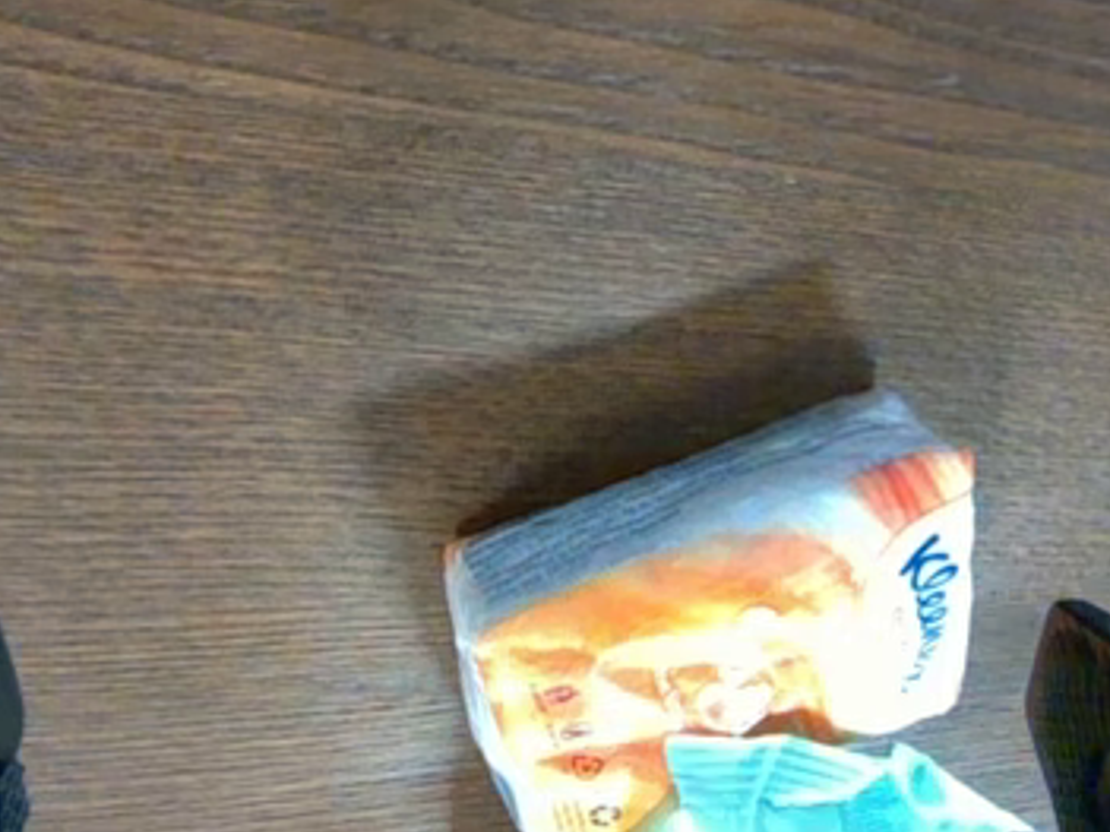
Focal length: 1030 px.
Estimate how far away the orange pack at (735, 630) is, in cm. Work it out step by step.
Real size ≈ 4.0 cm
Edge pixels: (673, 465), (772, 729)
Size in the image = sqrt((772 - 673)^2 + (729 - 465)^2) = 282 px
Depth = focal length * real size / size in the image = 1030 * 4.0 / 282 = 14.6 cm
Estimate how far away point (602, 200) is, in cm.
14.3
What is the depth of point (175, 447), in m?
0.14
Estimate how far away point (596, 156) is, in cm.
14.1
